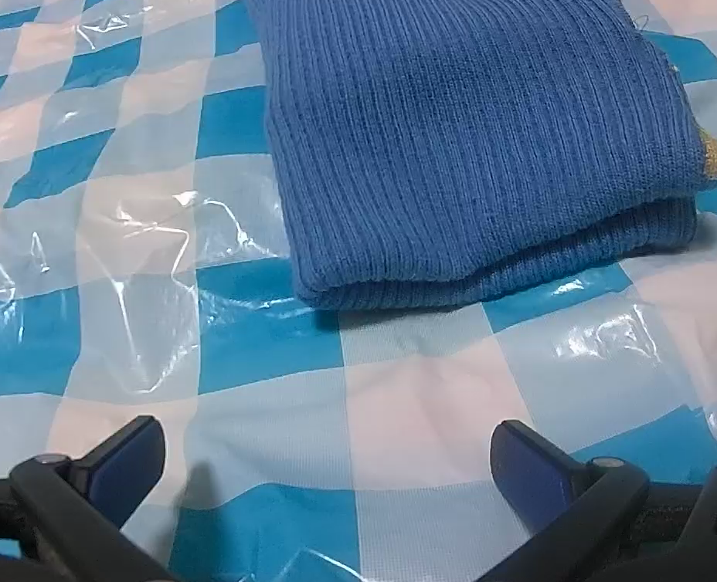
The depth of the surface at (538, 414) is 18 centimetres.
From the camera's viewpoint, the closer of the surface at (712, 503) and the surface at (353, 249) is the surface at (712, 503).
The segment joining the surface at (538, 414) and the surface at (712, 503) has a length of 10 centimetres.
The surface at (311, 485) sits 17 centimetres from the camera.
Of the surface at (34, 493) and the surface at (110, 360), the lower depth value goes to the surface at (34, 493).
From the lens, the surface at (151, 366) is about 21 centimetres away.
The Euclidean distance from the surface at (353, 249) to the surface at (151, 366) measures 9 centimetres.
